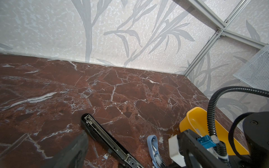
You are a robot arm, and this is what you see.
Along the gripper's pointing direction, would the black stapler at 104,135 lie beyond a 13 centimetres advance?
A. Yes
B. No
B
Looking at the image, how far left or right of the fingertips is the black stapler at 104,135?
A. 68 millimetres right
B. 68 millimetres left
B
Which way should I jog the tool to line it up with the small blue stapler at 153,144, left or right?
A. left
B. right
B
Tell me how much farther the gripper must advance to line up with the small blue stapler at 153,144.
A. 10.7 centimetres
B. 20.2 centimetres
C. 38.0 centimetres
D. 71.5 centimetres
A
